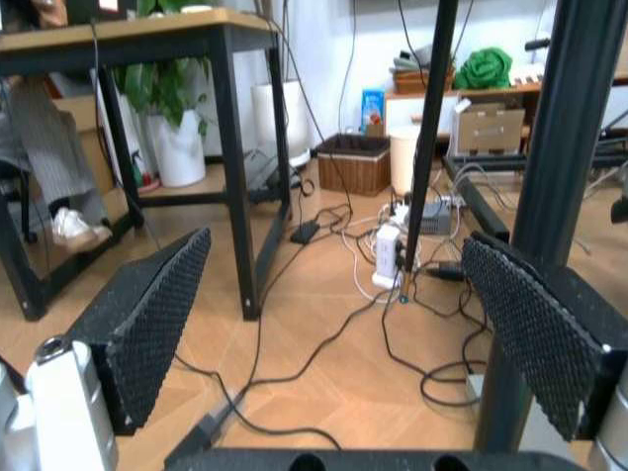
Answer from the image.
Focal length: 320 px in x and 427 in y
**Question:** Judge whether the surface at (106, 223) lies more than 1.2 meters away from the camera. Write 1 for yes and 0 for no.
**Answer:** 1

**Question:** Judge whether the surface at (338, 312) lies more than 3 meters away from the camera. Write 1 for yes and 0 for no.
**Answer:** 0

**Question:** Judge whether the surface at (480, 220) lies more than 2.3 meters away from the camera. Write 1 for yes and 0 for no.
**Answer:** 0

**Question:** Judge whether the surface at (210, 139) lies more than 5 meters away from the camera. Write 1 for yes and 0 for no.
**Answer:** 0

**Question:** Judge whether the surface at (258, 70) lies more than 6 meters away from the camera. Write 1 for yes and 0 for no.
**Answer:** 0

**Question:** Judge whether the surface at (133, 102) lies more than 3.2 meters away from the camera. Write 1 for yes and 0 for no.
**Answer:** 0

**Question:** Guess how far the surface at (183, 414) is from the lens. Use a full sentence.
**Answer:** From the lens, the surface at (183, 414) is about 0.86 meters away.

